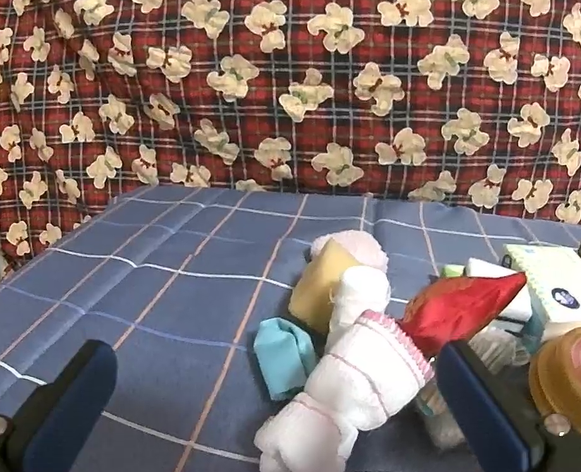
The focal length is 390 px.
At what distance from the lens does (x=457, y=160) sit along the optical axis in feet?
1.767

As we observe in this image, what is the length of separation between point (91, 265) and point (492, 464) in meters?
0.408

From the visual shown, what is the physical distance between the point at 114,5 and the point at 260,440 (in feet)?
2.055

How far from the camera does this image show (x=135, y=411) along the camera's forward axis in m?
0.218

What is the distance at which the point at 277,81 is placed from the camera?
520mm

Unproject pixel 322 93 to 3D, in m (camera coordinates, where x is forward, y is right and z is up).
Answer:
(0.519, 0.046, 0.200)

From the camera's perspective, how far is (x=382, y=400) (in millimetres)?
177

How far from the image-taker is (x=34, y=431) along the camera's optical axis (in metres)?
0.060

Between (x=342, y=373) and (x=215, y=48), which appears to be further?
(x=215, y=48)

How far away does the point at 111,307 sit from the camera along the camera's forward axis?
1.043ft

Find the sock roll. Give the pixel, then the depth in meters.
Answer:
(343, 402), 0.173 meters

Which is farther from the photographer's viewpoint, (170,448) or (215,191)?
(215,191)

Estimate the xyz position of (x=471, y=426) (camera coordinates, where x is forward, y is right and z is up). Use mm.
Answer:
(82, 47, -49)

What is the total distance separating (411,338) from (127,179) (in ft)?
2.023

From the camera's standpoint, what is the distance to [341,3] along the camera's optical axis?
45.7 centimetres

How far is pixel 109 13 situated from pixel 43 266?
1.342ft

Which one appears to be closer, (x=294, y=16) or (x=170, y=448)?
(x=170, y=448)

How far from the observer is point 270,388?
0.739 feet
